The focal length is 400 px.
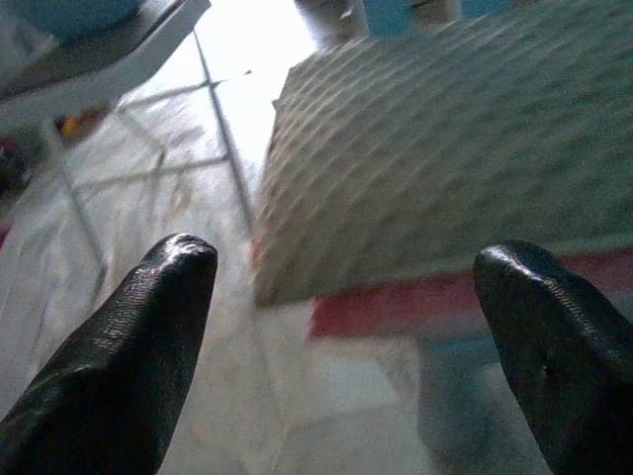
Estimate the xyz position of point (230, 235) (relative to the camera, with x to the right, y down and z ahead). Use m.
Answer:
(-0.190, -0.001, 0.843)

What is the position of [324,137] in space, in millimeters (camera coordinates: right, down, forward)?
(2, -63, 257)

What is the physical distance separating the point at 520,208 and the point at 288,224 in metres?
0.123

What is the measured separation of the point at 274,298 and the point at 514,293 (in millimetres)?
168

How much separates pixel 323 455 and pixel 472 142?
18.46 inches

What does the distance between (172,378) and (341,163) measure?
180mm

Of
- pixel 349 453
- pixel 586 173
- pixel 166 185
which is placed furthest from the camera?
pixel 166 185

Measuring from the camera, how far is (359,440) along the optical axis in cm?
52.5

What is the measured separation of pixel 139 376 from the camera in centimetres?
6.1

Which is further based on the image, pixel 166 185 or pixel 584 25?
pixel 166 185

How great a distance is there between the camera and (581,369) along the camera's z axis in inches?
2.46

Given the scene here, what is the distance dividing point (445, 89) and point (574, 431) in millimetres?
221

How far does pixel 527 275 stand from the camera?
0.260 feet

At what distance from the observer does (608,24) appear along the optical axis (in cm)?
24.3

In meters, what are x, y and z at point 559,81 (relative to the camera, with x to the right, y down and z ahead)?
(0.132, -0.085, 0.221)

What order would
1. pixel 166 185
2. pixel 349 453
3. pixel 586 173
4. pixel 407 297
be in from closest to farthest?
pixel 586 173 → pixel 407 297 → pixel 349 453 → pixel 166 185

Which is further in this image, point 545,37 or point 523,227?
point 545,37

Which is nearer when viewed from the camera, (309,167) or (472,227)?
(472,227)

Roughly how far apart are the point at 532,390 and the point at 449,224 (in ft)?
0.439

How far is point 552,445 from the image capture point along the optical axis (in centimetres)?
7.0

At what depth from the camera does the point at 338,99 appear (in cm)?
27.8

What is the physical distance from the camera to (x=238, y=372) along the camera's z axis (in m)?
0.638

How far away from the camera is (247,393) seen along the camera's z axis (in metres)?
0.610
